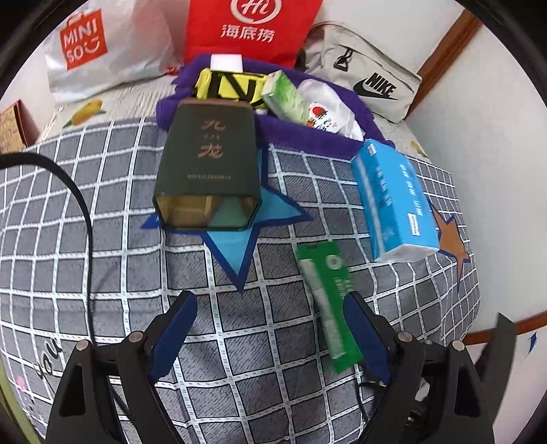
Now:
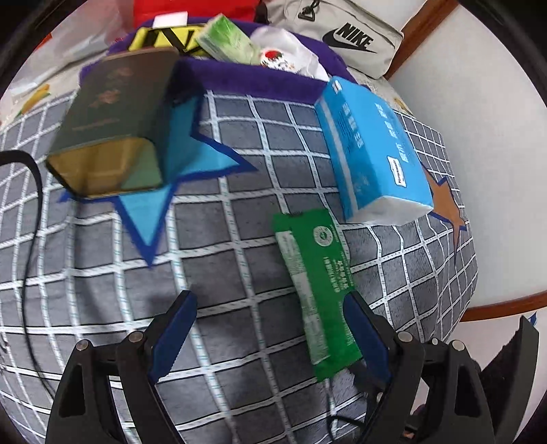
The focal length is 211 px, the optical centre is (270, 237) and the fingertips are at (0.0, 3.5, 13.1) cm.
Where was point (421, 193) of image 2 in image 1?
[430, 239]
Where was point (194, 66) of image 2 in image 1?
[262, 122]
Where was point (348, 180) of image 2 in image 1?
[378, 229]
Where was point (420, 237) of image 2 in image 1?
[428, 271]
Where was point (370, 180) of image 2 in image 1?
[394, 232]
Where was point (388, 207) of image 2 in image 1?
[406, 251]
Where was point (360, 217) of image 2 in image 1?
[385, 258]
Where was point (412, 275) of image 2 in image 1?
[421, 301]
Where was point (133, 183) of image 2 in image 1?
[220, 222]
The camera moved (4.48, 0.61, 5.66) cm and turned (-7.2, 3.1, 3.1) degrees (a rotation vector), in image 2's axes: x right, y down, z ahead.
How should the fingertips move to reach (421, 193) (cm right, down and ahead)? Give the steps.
In image 1: (430, 239)
Lens distortion: too large to triangulate
Depth by eye ≈ 14.9 cm
Right of the camera ≈ 13.5 cm
Down from the camera ≈ -3.9 cm
From the fingertips = (right, down, depth) - fingertips = (13.5, -3.9, 14.9) - (0.0, 3.5, 13.1) = (13.5, -7.4, 1.8) cm
Between the fingers? no
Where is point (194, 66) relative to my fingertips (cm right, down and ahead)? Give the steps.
In image 1: (262, 122)
Lens distortion: too large to triangulate
Depth by eye ≈ 13.9 cm
Right of the camera ≈ -7.1 cm
Down from the camera ≈ -16.1 cm
From the fingertips = (right, down, depth) - fingertips = (-7.1, -16.1, 13.9) - (0.0, 3.5, 13.1) = (-7.1, -19.6, 0.8) cm
Between the fingers? no
